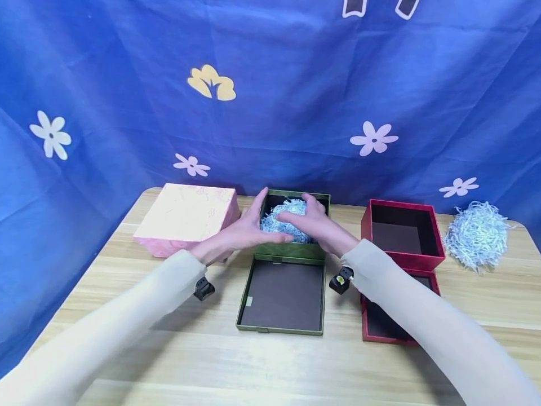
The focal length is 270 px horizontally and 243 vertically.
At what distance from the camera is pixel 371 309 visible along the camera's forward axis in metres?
0.457

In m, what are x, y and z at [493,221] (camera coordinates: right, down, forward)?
(0.482, 0.046, 0.507)

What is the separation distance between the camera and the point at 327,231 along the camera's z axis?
0.419 m

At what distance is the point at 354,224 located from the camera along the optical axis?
0.651 metres

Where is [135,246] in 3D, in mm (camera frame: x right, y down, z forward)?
(-292, 106, 646)

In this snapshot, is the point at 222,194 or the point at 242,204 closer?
the point at 222,194

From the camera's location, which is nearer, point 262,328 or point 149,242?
point 262,328

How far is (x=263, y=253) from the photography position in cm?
54.9

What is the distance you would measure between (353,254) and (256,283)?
0.796 feet

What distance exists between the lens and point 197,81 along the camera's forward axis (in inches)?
17.14

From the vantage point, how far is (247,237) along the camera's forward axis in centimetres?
46.2

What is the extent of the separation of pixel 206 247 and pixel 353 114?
0.351 meters

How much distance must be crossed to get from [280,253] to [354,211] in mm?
255

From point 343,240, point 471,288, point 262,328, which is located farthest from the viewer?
point 471,288

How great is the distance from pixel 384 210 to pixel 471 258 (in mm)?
243

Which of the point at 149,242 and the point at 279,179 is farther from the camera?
the point at 279,179

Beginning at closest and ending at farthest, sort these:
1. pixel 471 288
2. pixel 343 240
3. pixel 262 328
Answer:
pixel 343 240, pixel 262 328, pixel 471 288

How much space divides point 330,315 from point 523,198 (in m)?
0.553

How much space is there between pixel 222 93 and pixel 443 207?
0.592 meters

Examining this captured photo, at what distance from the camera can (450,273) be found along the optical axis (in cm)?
55.0

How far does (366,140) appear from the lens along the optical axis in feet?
1.558

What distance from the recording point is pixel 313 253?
0.538 m

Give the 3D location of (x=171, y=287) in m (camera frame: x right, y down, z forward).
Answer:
(-0.140, 0.135, 0.414)
